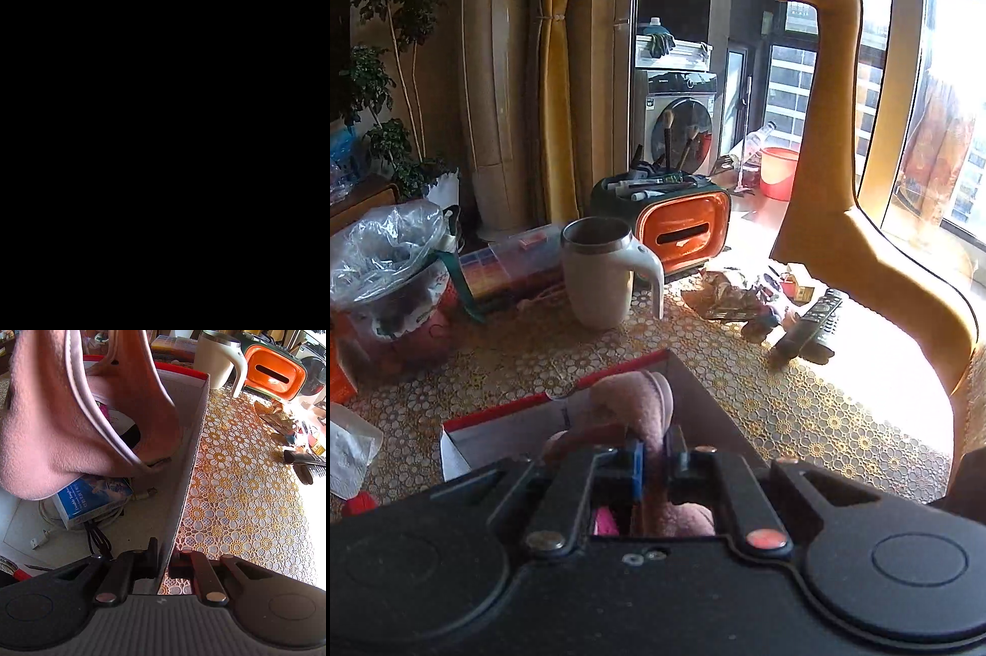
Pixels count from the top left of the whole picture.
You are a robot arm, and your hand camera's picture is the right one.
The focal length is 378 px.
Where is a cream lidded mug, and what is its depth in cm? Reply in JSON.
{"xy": [601, 270], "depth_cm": 41.9}
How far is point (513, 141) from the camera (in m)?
1.340
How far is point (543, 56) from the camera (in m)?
1.092
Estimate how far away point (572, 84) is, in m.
1.256
